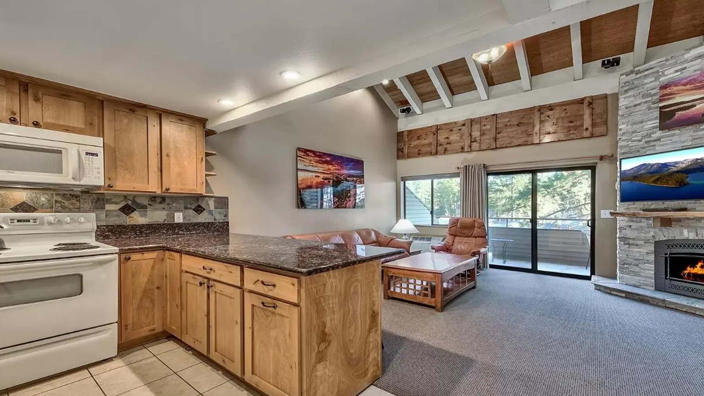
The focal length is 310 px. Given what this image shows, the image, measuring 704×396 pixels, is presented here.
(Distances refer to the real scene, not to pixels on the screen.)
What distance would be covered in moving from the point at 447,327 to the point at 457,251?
2597 mm

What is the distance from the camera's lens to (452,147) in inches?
260

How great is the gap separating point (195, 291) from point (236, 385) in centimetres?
74

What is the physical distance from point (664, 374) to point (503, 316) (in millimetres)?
1299

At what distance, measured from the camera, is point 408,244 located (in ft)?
18.8

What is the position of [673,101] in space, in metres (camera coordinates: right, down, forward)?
(3.97, -1.19, 4.15)

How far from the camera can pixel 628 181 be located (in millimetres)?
4481

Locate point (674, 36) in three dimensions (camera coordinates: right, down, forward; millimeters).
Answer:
(4348, -2171, 4545)

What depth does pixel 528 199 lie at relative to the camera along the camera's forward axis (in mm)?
5872

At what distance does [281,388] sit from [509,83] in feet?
20.5

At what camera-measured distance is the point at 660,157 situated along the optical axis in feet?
13.7

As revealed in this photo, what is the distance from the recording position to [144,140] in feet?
9.53

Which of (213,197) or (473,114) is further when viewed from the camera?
(473,114)

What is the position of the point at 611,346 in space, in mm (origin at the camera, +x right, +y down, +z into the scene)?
(2188, 1260, 2715)

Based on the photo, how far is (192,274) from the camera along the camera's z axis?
7.66ft

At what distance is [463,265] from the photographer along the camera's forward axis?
413 cm

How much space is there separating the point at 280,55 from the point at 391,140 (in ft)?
17.4

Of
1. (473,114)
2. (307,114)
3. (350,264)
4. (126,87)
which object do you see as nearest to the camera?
(350,264)

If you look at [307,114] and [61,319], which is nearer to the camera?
[61,319]

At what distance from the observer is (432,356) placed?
247 cm

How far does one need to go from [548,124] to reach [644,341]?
3.87 m

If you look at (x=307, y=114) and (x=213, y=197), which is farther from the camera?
(x=307, y=114)

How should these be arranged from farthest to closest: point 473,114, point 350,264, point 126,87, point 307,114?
point 473,114 → point 307,114 → point 126,87 → point 350,264
